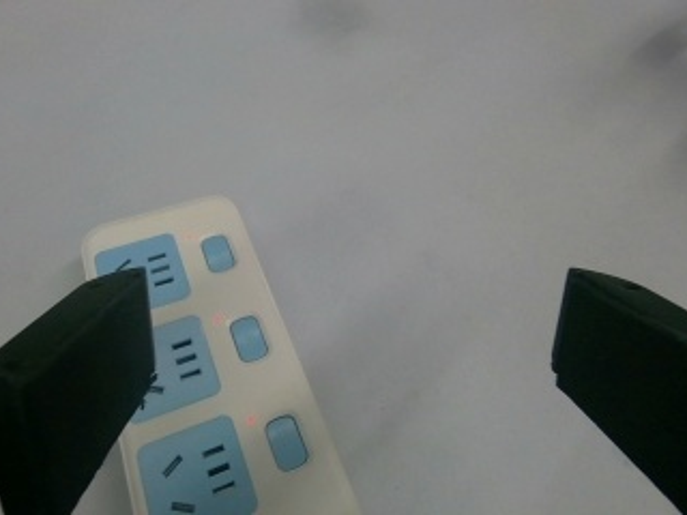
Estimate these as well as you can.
Need depth of the strip at (200, 376) from the camera. (Unit: inches) Roughly is fine. Just the number.
7
How much is the distance from the strip at (200, 376) to the spot at pixel (604, 252) (inches)? Roughly is fine. Just the number.
9
Is it the case that the spot at pixel (211, 316) lies farther from the camera than the spot at pixel (604, 252)?
no
Can you tell how much farther the camera is from the spot at pixel (658, 119) than from the spot at pixel (134, 295) (inches)? Roughly is fine. Just the number.
10
Find the depth of the spot at pixel (630, 22). (Unit: inches) Roughly is fine. Just the number.
15
camera distance: the spot at pixel (670, 370) less than the spot at pixel (426, 174)?
yes
Between the spot at pixel (426, 174) and the spot at pixel (211, 316), how far is it (inches)? Roughly is fine. Just the number.
6
